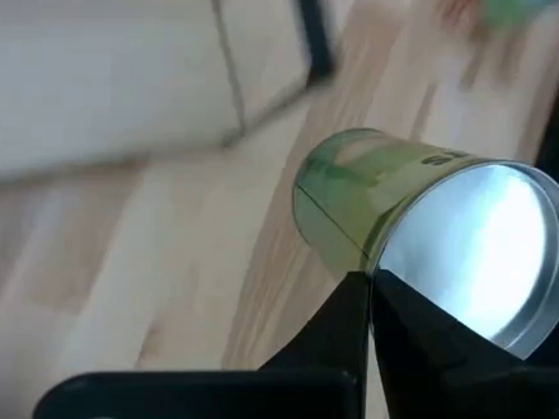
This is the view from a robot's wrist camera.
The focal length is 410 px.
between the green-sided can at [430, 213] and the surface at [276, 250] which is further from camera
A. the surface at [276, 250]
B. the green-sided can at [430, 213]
A
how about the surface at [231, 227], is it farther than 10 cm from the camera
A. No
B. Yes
B
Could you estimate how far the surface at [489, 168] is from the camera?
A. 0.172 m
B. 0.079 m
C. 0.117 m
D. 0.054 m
C
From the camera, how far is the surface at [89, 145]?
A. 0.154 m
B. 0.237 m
B
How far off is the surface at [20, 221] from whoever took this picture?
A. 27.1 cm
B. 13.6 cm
A
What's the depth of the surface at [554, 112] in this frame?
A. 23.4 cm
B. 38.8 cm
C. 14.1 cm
B
